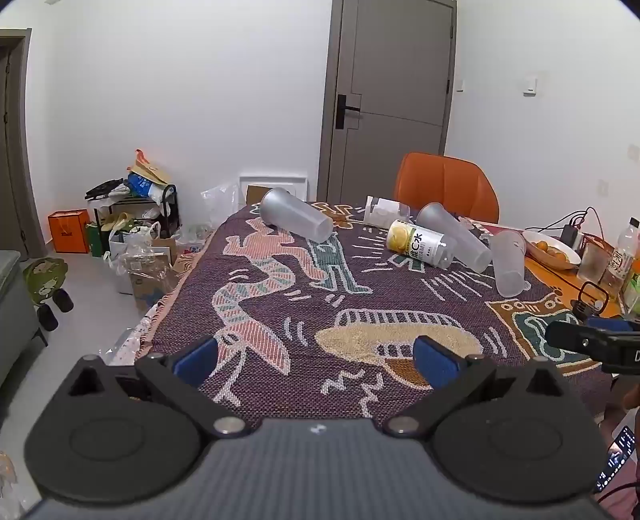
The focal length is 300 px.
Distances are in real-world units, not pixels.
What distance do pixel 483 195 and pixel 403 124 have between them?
1012mm

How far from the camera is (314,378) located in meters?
0.298

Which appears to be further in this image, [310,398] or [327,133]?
[327,133]

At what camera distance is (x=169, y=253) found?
1380 mm

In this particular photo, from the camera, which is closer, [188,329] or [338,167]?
[188,329]

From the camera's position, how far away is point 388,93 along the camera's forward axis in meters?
1.674

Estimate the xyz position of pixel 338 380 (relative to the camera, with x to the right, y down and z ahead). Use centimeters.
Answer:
(2.3, 11.9, 29.8)

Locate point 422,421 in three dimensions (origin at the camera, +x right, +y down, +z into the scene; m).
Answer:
(0.025, 0.036, 0.060)

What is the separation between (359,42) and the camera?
4.901 feet

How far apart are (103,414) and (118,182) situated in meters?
2.222

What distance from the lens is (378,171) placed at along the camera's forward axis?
1.931 m

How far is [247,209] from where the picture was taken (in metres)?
0.726

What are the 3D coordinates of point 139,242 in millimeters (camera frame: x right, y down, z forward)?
(-861, -121, 1261)

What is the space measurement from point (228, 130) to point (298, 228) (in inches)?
58.91

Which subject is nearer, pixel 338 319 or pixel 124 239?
pixel 338 319

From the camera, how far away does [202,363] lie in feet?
0.377

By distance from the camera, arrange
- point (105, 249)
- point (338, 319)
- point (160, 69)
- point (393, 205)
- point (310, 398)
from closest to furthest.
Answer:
1. point (310, 398)
2. point (338, 319)
3. point (393, 205)
4. point (160, 69)
5. point (105, 249)

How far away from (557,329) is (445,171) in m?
1.060

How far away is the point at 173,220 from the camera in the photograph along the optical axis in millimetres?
1878

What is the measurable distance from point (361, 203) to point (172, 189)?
131.0 centimetres

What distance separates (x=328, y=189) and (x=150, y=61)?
157.5 centimetres

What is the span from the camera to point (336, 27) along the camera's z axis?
143.5 centimetres

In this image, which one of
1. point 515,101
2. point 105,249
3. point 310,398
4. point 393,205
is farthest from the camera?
point 105,249
